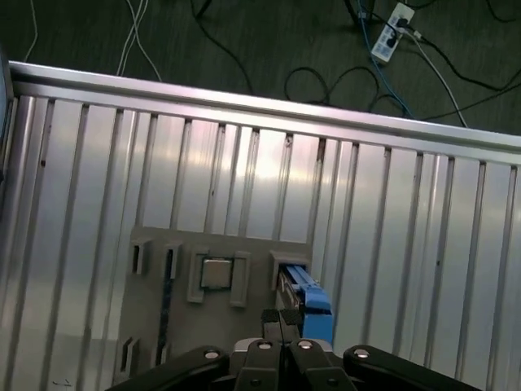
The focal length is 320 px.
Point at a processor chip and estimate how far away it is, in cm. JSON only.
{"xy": [216, 273], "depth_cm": 35.6}
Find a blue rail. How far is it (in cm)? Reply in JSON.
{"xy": [308, 296], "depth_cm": 21.9}
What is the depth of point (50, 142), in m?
0.371
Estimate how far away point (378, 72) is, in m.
1.245
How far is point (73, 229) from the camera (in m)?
0.368
